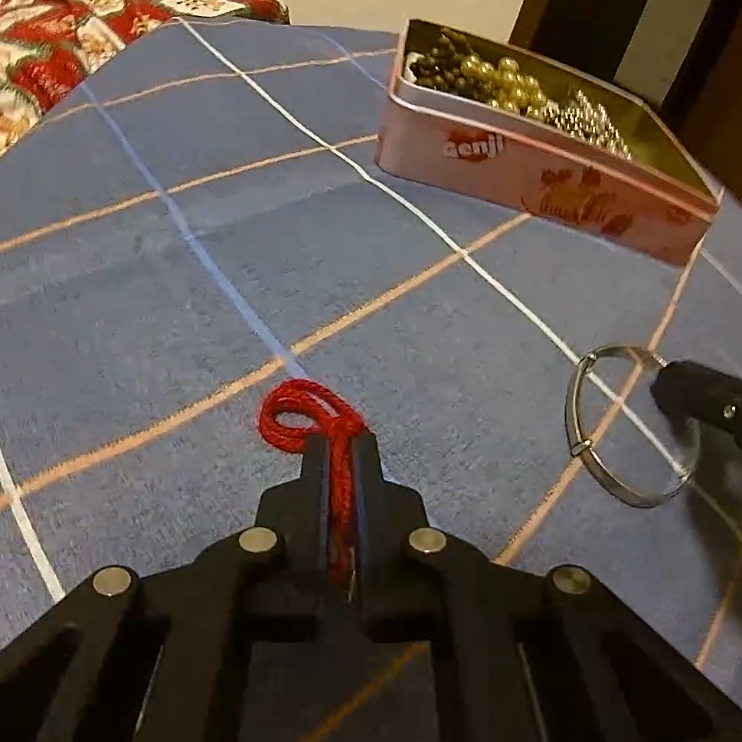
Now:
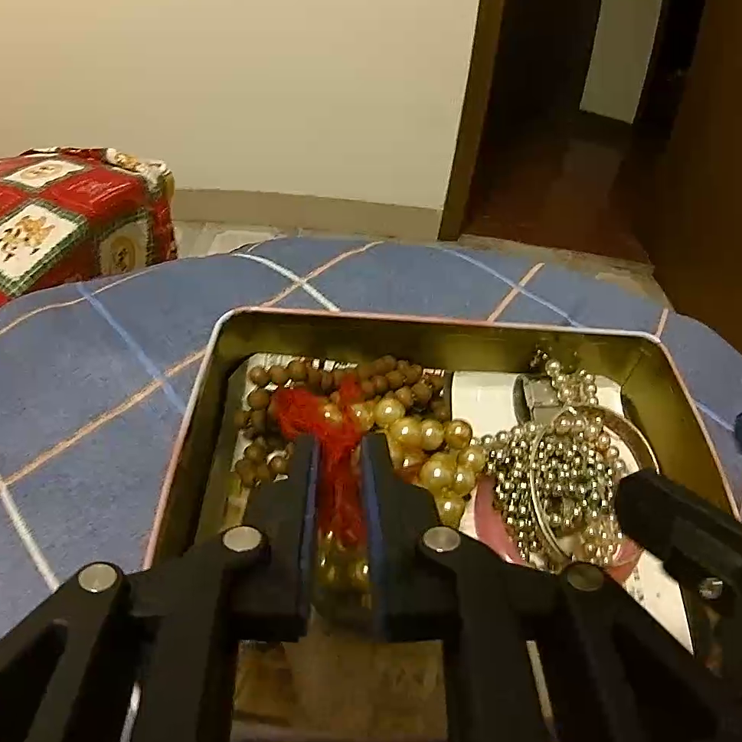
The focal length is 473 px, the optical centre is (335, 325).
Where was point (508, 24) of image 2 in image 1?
out of view
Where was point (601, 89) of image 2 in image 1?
[635, 68]
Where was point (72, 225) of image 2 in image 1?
[240, 5]
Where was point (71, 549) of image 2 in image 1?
[300, 98]
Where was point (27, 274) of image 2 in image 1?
[217, 16]
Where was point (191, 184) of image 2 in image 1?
hidden
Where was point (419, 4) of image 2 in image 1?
out of view
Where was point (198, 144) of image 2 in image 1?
hidden
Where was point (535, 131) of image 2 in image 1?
hidden
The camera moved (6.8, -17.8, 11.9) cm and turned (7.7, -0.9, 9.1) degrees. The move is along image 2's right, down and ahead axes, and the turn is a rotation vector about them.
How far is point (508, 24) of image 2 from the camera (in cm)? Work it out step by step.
In image 1: out of view, so can't triangulate
Depth by eye ≈ 216.6 cm
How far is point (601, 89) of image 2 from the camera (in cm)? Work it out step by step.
In image 1: (635, 68)
Lens distortion: too large to triangulate
Depth by eye ≈ 234.6 cm
